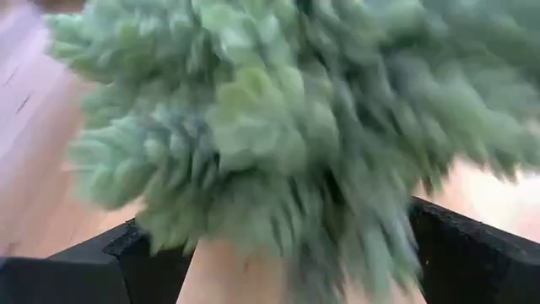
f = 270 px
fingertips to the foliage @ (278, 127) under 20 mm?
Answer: No
